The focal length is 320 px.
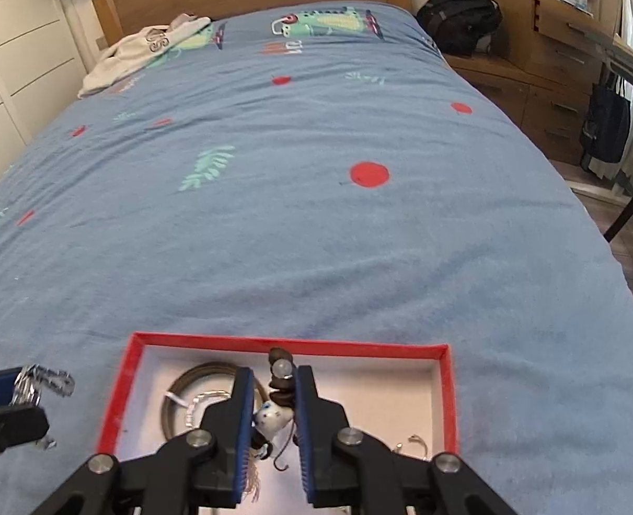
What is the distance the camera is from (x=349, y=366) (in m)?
0.189

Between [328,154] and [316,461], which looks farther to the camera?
[328,154]

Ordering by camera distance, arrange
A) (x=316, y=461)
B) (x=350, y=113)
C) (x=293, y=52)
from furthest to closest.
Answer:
(x=293, y=52)
(x=350, y=113)
(x=316, y=461)

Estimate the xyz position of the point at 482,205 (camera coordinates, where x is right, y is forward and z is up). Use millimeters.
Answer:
(175, 302, 57)

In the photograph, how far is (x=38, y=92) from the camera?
99.5 cm

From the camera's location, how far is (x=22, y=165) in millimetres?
589

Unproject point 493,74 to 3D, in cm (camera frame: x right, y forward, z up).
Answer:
(77.7, 105.8, 79.1)

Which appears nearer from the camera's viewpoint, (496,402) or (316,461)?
(316,461)

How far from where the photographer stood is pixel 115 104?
70.5 cm

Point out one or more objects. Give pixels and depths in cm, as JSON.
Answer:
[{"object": "beads", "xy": [278, 400], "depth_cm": 11.0}]

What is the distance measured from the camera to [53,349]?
214mm

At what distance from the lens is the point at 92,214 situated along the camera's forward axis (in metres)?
0.346

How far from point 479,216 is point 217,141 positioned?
1.175 feet

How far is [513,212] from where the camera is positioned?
0.295 meters

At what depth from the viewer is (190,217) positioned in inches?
12.51

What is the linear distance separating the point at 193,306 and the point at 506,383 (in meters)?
0.241

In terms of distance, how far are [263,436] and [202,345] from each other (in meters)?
0.102

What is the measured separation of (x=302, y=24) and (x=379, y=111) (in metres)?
0.761
